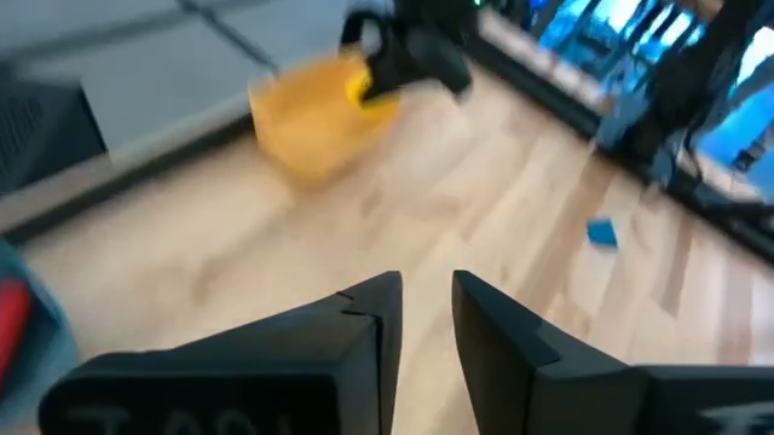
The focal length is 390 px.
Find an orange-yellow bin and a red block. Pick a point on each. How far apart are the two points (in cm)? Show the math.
Orange-yellow bin: at (318, 128), depth ~ 45.0 cm
Red block: at (15, 294), depth ~ 24.5 cm
Difference across the image ~ 21.7 cm
Depth difference = 45.0 - 24.5 = 20.5 cm
Total distance = sqrt(difference across the image**2 + depth difference**2) = sqrt(21.7**2 + 20.5**2) = 29.9 cm
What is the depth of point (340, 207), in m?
0.400
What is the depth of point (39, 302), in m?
0.252
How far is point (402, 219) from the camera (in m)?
0.414
